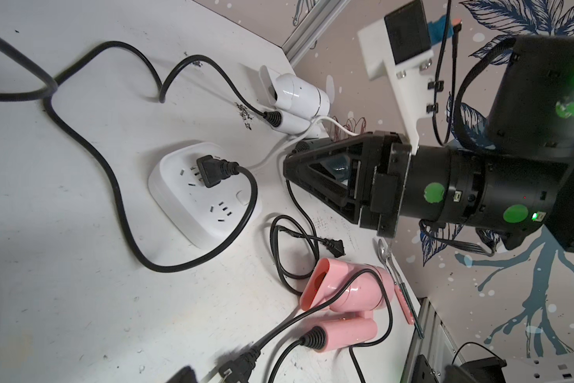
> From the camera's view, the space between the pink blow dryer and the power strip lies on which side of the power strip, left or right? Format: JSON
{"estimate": "right"}
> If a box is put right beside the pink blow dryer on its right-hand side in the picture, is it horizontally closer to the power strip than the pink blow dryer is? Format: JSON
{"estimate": "no"}
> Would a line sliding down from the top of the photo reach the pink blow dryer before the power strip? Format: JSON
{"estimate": "no"}
